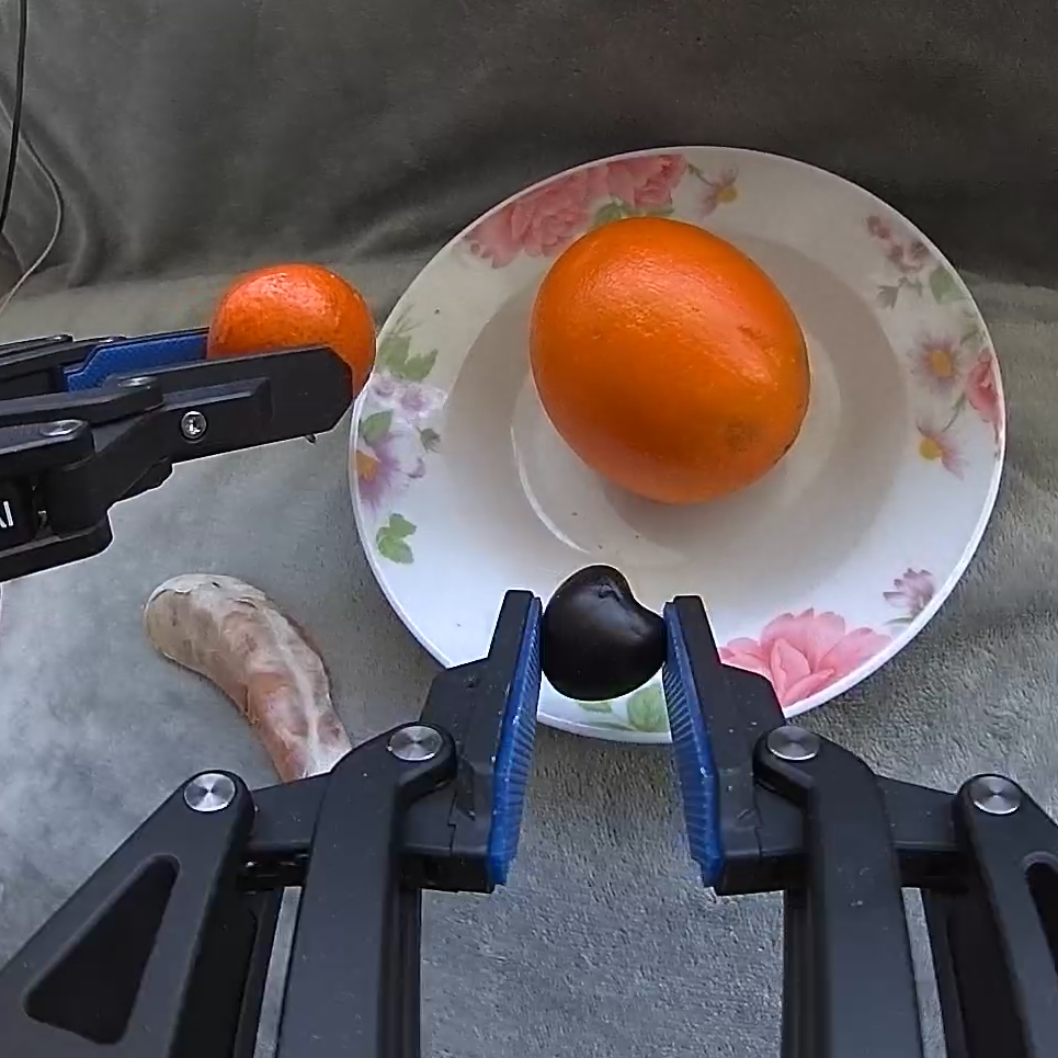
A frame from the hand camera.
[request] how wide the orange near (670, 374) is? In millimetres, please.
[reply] 73
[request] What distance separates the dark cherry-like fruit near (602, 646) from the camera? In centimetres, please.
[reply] 11.3
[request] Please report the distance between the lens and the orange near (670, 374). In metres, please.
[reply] 0.143
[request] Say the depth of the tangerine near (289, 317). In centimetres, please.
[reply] 13.5
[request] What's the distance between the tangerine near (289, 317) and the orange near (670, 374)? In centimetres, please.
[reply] 8.4
